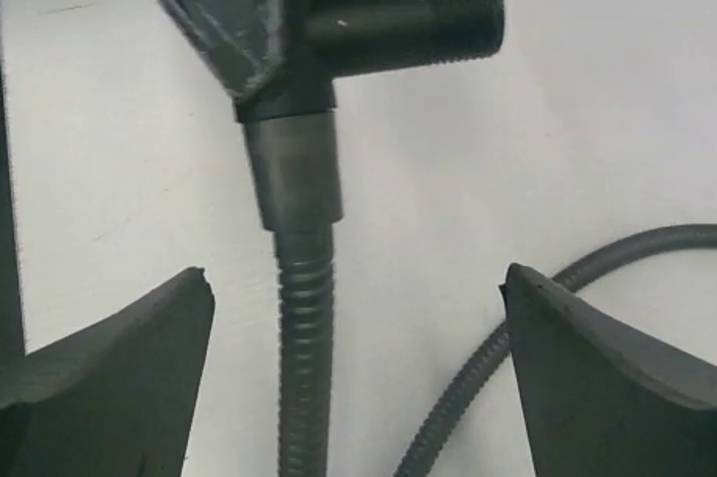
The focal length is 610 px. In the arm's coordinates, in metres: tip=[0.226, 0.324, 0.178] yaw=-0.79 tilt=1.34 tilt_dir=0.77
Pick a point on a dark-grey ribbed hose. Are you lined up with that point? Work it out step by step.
Dark-grey ribbed hose: at (306, 343)
Going straight down, the gripper lands at: (347, 393)
Gap right in the picture: about -0.013 m
Gap up in the picture: about -0.013 m (measured parallel to the ground, though from here the point appears above the landing spot)
Picture right, in the arm's axes = (cos(yaw), sin(yaw)) = (cos(-0.79), sin(-0.79)) = (0.704, -0.710)
Picture up, in the arm's axes = (-sin(yaw), cos(yaw)) = (0.710, 0.704)
Move = gap right * picture right + gap up * picture up = -0.013 * (0.704, -0.710) + (-0.013) * (0.710, 0.704) = (-0.018, 0.000) m
Goal = tip + move = (0.226, 0.324) + (-0.018, 0.000) = (0.208, 0.324) m
Distance to move = sqrt((-0.018)^2 + 0.000^2) = 0.018 m
Lined up (within 0.02 m)? 0.018 < 0.02, so yes
